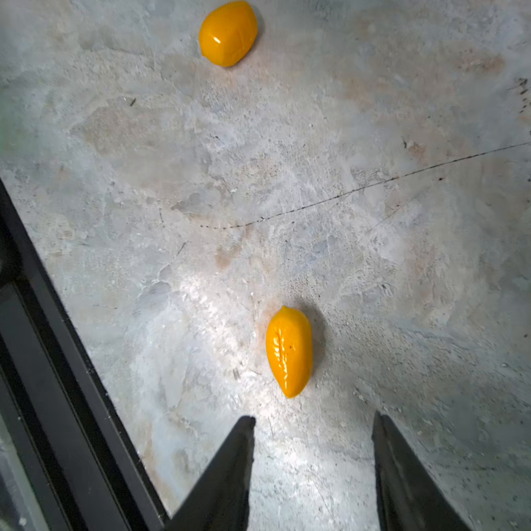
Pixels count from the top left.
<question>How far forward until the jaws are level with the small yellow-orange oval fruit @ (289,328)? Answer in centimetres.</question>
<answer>5.3</answer>
